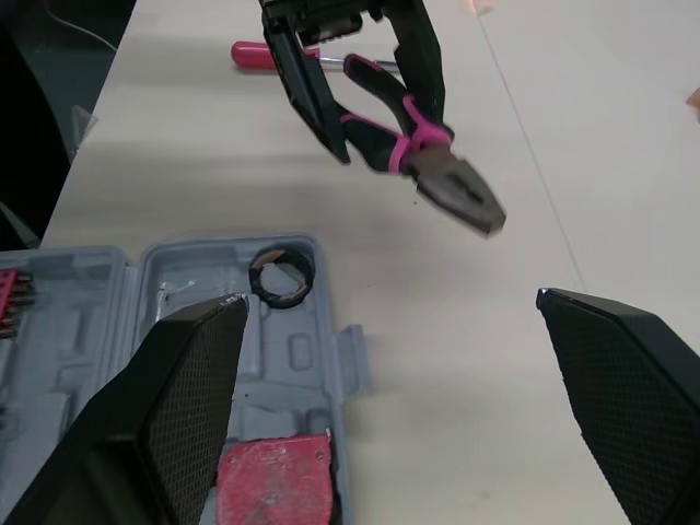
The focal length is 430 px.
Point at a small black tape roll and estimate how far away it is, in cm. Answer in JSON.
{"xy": [278, 256], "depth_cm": 30.2}
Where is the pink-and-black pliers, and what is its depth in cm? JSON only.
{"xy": [417, 152], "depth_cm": 21.3}
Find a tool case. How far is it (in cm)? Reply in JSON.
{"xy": [95, 308], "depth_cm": 27.0}
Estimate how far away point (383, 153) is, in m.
0.215
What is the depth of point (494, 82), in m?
0.459
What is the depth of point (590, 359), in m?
0.081
